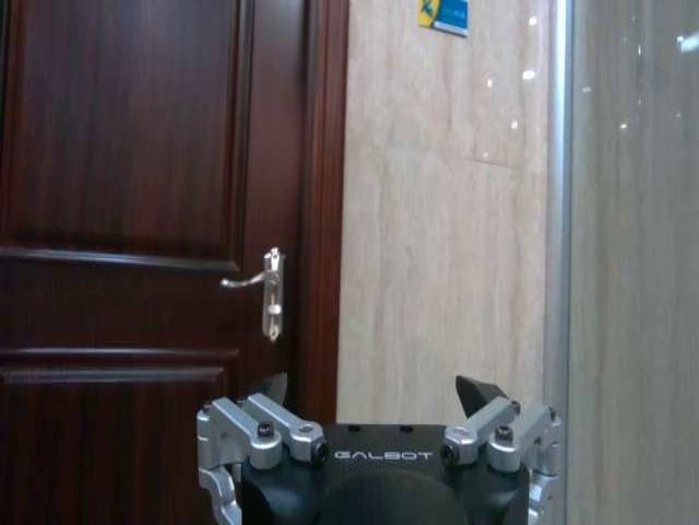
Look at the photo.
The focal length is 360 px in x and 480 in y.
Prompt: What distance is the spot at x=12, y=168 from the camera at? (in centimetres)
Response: Roughly 64.5cm.

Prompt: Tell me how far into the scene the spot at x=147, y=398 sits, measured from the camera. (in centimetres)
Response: Roughly 69.7cm.

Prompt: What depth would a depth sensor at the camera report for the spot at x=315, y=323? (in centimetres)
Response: Roughly 67.2cm.

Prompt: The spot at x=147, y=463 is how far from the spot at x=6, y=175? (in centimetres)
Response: Roughly 47.4cm.

